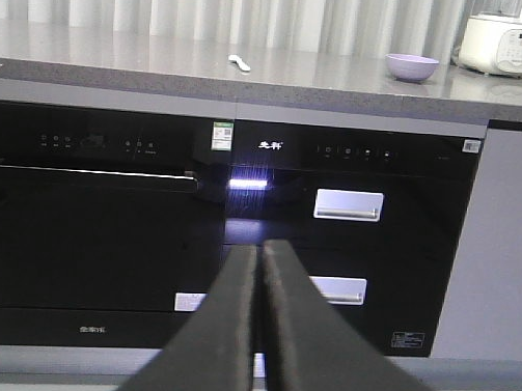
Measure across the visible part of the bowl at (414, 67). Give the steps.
Actual size: about 11.1 cm
Opposite edges: (387, 65), (433, 70)
Apparent size = sqrt((433 - 387)^2 + (70 - 65)^2) = 46 px
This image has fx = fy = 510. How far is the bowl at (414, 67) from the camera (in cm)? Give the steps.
Depth = focal length * actual size / apparent size = 510 * 11.1 / 46 = 123.1 cm
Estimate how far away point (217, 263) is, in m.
1.23
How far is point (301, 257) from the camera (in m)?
1.25
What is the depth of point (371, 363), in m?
0.07
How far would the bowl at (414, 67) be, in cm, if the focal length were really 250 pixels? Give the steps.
Depth = focal length * actual size / apparent size = 250 * 11.1 / 46 = 60.3 cm
